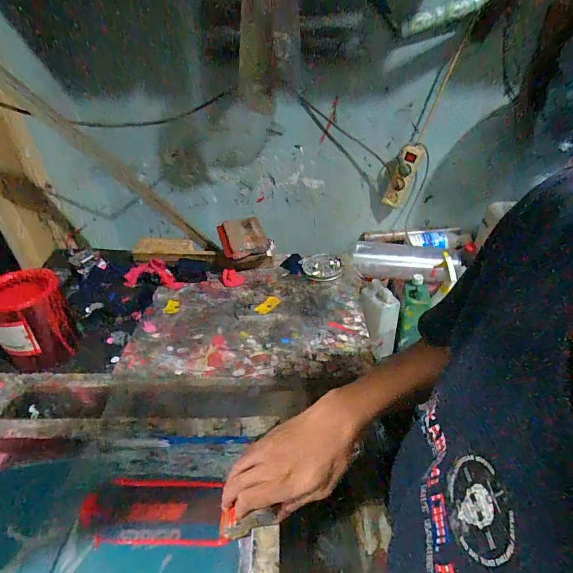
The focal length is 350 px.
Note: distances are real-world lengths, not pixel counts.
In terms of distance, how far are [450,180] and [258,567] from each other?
1.09 meters

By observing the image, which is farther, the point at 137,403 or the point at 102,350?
the point at 102,350

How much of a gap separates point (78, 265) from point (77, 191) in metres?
0.30

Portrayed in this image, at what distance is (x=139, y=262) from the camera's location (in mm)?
834

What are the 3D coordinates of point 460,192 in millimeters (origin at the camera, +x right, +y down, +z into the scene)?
(545, -296, 1096)

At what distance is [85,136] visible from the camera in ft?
2.63

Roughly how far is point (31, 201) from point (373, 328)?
911mm

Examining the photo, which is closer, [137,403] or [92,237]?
[137,403]

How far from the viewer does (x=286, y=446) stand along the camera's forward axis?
37.0 centimetres

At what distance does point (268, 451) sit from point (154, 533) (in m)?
0.17

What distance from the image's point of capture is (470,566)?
22.9cm

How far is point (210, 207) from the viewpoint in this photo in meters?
1.11

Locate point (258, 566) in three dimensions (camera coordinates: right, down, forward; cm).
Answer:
(-2.8, 28.2, 35.1)

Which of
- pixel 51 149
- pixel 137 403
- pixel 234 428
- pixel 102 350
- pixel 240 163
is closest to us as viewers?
pixel 234 428

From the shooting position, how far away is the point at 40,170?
0.82 meters

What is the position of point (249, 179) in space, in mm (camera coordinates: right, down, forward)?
(-110, -321, 1045)

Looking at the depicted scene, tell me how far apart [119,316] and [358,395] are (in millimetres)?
534

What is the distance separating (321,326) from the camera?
681mm

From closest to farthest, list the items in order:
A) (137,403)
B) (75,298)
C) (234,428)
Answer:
(234,428)
(137,403)
(75,298)

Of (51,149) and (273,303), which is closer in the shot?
(273,303)

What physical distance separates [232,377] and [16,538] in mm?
315

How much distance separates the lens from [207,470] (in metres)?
0.46

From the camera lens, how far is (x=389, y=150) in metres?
1.03
